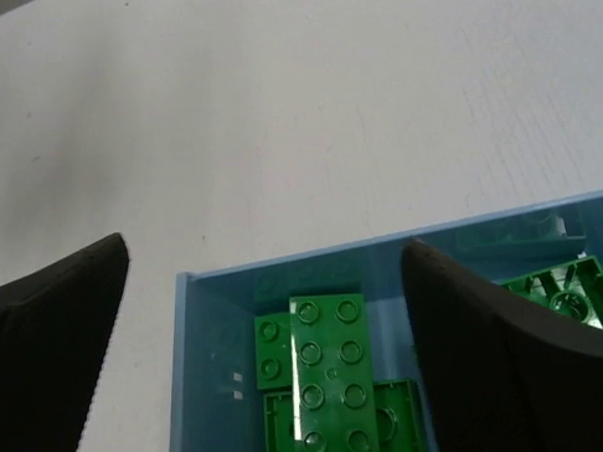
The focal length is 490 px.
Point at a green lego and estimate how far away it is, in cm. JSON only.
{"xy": [336, 433], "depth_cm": 18.1}
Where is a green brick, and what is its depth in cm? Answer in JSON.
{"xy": [576, 291], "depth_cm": 17.6}
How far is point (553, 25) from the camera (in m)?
0.26
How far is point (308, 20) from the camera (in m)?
0.33
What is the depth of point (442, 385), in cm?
11.3
